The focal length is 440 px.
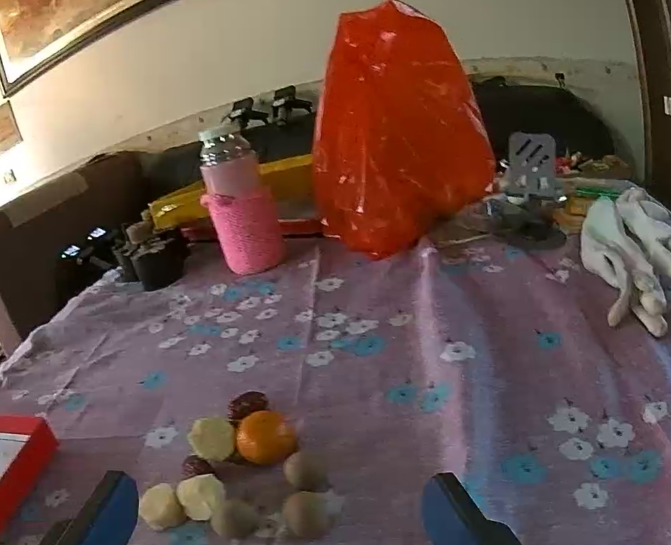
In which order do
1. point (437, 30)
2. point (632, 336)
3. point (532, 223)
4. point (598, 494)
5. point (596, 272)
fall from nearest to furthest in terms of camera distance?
1. point (598, 494)
2. point (632, 336)
3. point (596, 272)
4. point (437, 30)
5. point (532, 223)

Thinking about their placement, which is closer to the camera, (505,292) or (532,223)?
(505,292)

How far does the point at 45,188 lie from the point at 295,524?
5.593ft

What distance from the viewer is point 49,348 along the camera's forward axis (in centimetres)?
46.2

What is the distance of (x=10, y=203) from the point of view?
125.7 centimetres

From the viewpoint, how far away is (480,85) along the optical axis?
1.56 meters

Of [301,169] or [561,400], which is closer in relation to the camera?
[561,400]

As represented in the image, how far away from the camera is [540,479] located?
8.08 inches

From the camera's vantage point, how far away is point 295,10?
1.60 metres

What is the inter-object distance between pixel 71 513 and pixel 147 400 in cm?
12.5

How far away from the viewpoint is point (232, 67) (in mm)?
1740

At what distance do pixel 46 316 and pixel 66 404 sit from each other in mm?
1273

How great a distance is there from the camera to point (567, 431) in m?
0.23

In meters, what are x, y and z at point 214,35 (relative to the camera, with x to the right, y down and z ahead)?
(-0.485, -1.078, 1.687)

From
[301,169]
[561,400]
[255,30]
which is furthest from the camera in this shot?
[255,30]

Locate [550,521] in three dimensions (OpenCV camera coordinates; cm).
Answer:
(11.7, 12.0, 17.9)

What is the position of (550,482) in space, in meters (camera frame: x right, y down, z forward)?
(0.124, 0.108, 0.201)

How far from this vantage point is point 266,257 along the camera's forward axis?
0.53 metres

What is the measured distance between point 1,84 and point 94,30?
0.76 m

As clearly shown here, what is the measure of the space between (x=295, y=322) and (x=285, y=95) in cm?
149.3

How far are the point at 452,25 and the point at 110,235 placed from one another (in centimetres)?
162.1

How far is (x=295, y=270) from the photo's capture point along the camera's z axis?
20.18 inches

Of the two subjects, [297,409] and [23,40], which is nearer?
[297,409]
